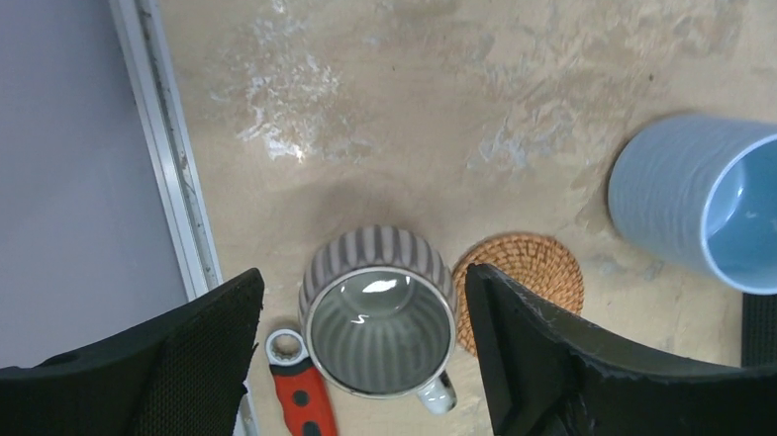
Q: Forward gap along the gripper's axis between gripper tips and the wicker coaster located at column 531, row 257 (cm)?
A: That'd be 10.1cm.
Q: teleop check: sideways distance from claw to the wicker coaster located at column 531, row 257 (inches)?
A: My estimate is 4.3in to the right.
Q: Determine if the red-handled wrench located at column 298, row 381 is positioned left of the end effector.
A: yes
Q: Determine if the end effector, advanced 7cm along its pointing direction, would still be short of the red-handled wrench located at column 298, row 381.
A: no
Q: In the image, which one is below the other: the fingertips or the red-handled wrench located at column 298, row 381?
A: The red-handled wrench located at column 298, row 381 appears below the fingertips in the image.
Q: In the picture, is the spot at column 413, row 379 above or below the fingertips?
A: In the picture, the spot at column 413, row 379 is below the fingertips.
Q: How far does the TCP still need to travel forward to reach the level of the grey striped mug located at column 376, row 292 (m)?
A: 0.080m from the fingertips.
